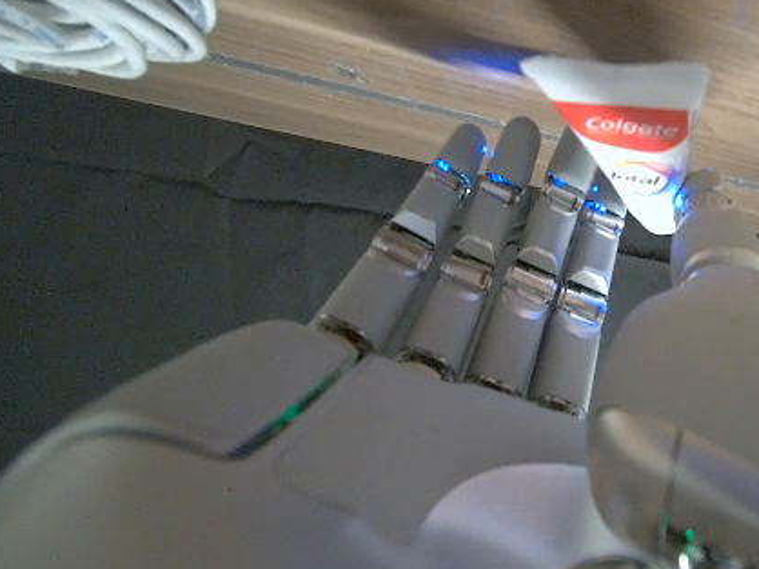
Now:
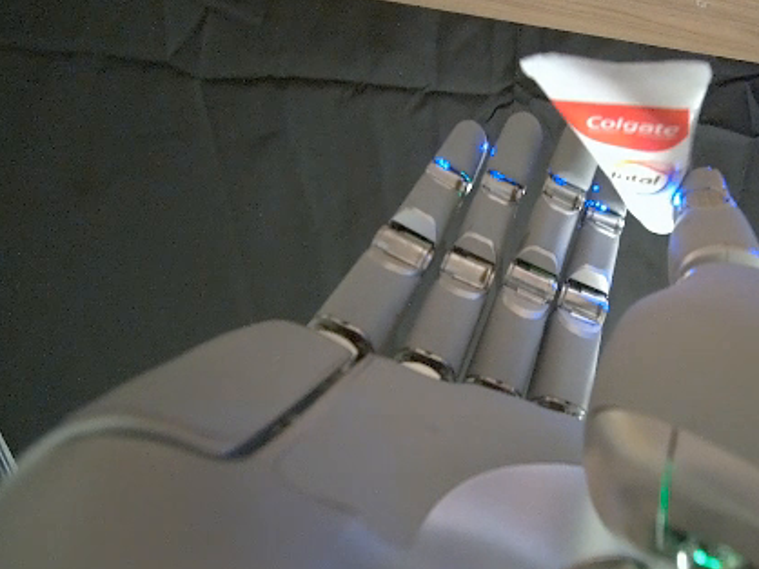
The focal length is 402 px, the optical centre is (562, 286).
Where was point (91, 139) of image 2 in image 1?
[114, 243]
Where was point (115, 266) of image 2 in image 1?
[108, 361]
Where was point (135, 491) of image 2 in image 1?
on the gripper
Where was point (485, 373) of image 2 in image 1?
moved
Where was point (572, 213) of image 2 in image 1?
moved
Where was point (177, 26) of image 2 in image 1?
[217, 153]
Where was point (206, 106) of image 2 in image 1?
[230, 222]
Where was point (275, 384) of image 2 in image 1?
on the gripper
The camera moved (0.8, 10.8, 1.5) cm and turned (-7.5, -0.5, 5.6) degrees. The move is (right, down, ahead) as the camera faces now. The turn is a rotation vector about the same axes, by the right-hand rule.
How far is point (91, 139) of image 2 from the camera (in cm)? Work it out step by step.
In image 1: (114, 243)
Lens distortion: small, but non-square pixels can throw off triangulation
Depth ≈ 50.5 cm
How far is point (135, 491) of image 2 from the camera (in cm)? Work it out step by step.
In image 1: it moves with the camera, so can't triangulate
Depth ≈ 4.7 cm
